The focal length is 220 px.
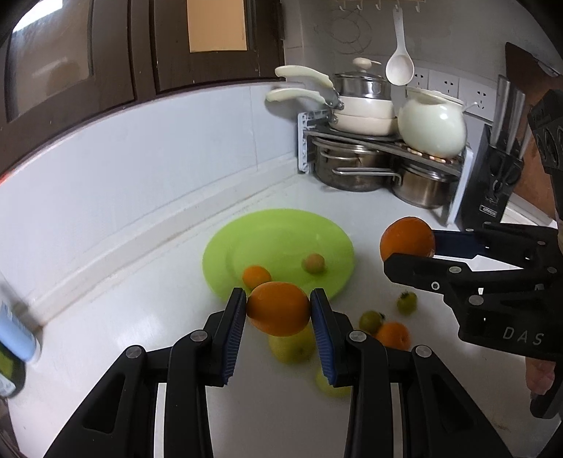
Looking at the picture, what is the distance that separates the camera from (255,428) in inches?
5.78

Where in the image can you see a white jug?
(432, 126)

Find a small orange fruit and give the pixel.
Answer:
[256, 276]

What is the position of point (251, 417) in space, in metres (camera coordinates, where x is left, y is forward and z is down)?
(0.028, 0.157, 0.180)

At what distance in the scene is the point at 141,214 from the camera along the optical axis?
343 mm

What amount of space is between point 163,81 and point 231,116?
16.3 cm

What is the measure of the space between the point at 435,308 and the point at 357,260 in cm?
14.2

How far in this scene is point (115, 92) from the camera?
10.27 inches

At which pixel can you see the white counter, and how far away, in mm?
[171, 282], 306 mm

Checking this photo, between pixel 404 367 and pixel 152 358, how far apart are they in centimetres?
9.4

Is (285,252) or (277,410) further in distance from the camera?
(285,252)

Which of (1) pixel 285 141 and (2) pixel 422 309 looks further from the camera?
(1) pixel 285 141

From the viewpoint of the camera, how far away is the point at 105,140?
0.25 meters

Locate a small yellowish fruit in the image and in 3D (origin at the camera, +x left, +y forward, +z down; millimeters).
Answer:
[314,263], at (-44, 295, 46)

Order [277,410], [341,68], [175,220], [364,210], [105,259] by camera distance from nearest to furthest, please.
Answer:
[277,410] < [105,259] < [175,220] < [364,210] < [341,68]

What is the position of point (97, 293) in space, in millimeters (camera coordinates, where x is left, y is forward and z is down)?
(317, 277, 108)

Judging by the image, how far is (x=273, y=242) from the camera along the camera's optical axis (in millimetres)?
365

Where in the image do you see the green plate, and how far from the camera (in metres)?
(317,226), 0.379 metres

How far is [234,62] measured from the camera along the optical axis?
0.41 meters

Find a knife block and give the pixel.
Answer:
(496, 183)

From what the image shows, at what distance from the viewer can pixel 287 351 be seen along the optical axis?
7.28 inches

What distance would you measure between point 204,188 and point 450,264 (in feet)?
1.40

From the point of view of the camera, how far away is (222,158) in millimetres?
433
